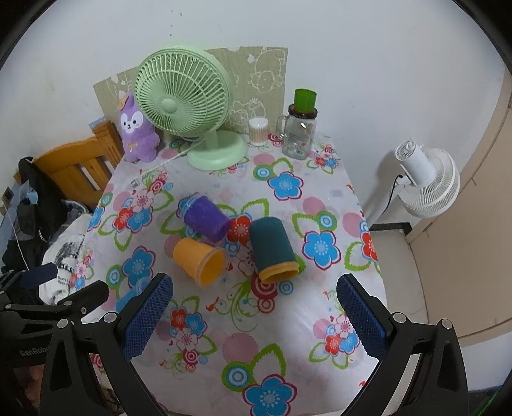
If you read the photo like a line of Hebrew text, does the purple plush toy come after or before the middle?
(A) after
(B) before
-> (A) after
If this were one lens of a stereo pair, which would show the larger disparity between left and right images: the orange cup at 201,260 or the purple plush toy?
(A) the purple plush toy
(B) the orange cup
-> (B) the orange cup
In an unaltered print of this photo, which half, left or right, should you tell a friend to check for the purple plush toy?
(A) right
(B) left
-> (B) left
